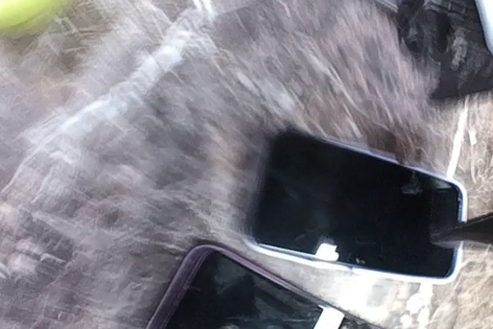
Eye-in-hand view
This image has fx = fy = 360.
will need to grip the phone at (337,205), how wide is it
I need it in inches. 2.9 inches
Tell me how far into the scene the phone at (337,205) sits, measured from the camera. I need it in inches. 8.4 inches
